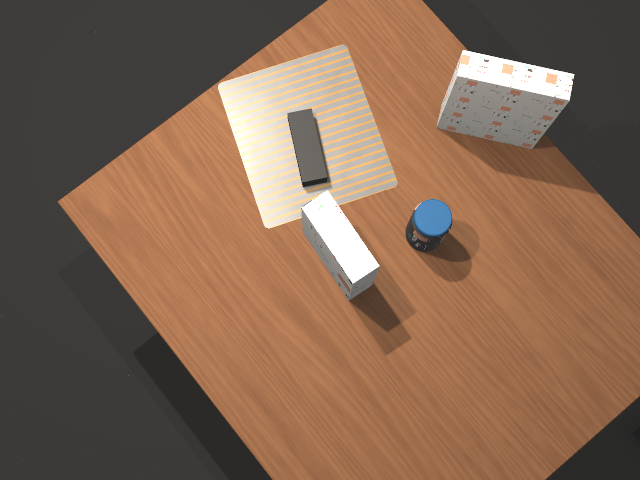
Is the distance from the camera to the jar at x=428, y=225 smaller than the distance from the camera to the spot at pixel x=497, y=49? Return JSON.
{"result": true}
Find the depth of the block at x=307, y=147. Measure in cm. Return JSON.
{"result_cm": 179}
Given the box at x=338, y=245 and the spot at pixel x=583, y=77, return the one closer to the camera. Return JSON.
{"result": "box at x=338, y=245"}
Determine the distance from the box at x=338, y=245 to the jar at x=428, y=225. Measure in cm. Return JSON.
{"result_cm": 20}
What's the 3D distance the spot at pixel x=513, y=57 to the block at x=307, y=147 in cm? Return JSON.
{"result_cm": 112}
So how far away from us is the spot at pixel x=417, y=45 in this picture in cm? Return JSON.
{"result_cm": 188}
